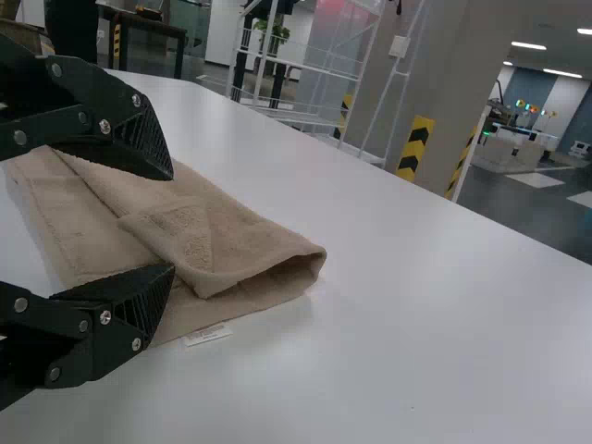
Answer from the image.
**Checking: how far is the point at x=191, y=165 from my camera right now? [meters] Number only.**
0.476

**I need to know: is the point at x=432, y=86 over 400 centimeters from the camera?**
No.

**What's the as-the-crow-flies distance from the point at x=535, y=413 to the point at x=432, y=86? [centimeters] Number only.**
228.0

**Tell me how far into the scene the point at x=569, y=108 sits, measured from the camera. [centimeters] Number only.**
827.4

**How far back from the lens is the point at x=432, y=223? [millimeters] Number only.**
474

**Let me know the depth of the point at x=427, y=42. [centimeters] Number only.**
217.0

